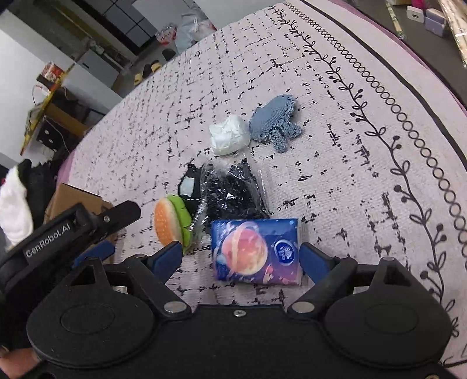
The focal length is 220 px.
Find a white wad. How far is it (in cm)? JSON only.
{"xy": [229, 135], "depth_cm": 21.7}
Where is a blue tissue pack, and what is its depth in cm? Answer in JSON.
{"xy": [254, 253], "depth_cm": 15.5}
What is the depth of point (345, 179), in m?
0.164
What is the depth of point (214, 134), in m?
0.225
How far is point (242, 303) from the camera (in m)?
0.170
